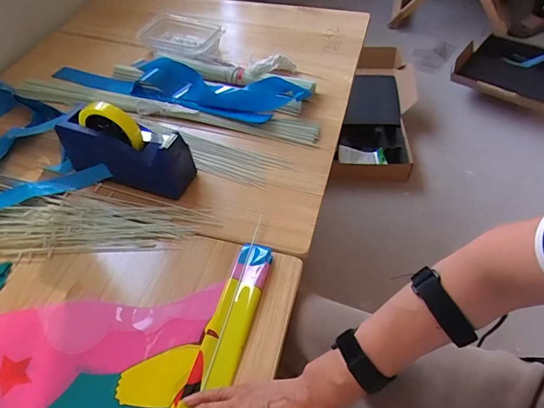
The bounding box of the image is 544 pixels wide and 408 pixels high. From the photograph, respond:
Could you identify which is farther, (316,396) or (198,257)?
(198,257)

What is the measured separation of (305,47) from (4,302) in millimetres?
774

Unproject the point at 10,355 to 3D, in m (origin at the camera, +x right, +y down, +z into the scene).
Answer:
(-0.308, 0.179, 0.457)

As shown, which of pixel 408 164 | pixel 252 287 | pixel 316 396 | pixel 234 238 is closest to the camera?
pixel 316 396

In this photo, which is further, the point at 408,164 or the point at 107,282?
the point at 408,164

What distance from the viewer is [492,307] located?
0.338m

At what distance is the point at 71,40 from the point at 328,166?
75.0cm

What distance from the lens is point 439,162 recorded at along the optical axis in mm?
1348

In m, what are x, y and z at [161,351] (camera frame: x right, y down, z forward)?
(-0.135, 0.179, 0.471)

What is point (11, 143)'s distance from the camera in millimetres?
691

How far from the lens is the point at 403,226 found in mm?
1316

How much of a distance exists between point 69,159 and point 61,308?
26.7 centimetres

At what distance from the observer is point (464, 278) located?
1.106 ft

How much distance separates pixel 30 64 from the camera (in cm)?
93.5

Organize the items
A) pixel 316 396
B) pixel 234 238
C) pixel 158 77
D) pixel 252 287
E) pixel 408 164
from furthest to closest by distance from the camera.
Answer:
pixel 408 164, pixel 158 77, pixel 234 238, pixel 252 287, pixel 316 396

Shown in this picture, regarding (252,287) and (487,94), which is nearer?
(252,287)

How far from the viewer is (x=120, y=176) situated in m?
0.619

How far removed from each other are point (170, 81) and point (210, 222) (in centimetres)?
36.9

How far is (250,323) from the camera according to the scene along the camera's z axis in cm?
48.2

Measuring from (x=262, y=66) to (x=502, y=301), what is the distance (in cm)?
63.9

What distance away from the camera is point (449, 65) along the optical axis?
5.446ft

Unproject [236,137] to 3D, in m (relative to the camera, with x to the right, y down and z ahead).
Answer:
(-0.065, -0.122, 0.714)

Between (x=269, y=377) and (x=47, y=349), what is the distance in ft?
0.878
